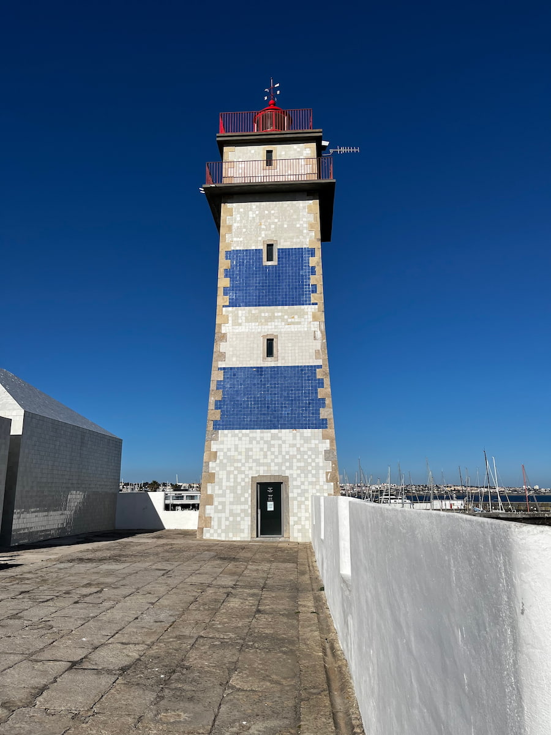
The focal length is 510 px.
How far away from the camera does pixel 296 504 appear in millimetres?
13367

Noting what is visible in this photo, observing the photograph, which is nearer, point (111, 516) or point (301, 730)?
point (301, 730)

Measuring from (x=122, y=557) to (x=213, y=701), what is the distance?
7.47m

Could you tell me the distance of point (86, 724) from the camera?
9.87 feet

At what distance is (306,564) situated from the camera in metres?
9.42

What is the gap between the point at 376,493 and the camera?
55969 mm

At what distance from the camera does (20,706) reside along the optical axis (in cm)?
323

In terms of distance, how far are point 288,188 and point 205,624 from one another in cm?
1297

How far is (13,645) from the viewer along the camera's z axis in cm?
445

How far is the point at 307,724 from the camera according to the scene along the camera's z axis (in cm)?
311

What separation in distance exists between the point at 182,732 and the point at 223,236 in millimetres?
13738

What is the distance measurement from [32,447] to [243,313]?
6616 mm

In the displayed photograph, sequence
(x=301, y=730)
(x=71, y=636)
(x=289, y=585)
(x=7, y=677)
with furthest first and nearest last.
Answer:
(x=289, y=585), (x=71, y=636), (x=7, y=677), (x=301, y=730)

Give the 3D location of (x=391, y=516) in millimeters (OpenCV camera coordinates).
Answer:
(502, 642, 2191)

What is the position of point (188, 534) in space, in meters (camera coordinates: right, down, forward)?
(-2.84, 5.44, 16.52)

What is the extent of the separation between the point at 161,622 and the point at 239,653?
1.24 metres

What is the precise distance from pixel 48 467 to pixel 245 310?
6.91m

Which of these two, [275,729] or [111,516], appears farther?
[111,516]

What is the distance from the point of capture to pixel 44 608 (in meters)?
5.80

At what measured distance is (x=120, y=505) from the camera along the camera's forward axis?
1912 cm

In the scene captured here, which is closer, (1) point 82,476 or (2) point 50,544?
(2) point 50,544

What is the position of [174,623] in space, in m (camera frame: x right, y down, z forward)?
(-1.04, 2.64, 5.23)

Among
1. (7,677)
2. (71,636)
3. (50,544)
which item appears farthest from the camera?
(50,544)
